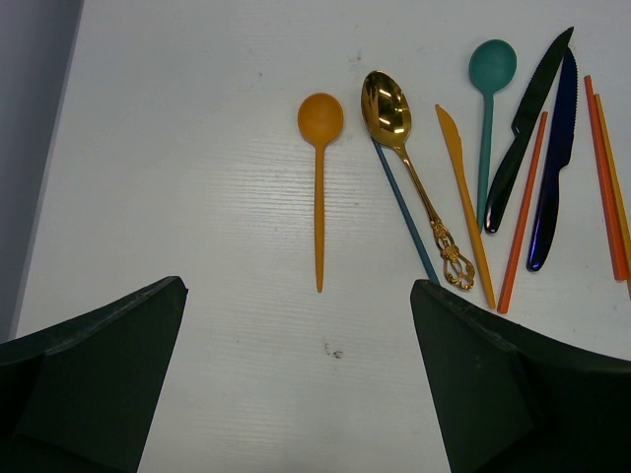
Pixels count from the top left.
Question: Is the gold spoon located at column 386, row 103's pixel column index in the image lower than the teal spoon located at column 492, row 67's?
Answer: yes

Question: Which is horizontally closer to the image's left edge, the teal spoon located at column 492, row 67 or the orange spoon located at column 318, row 118?
Answer: the orange spoon

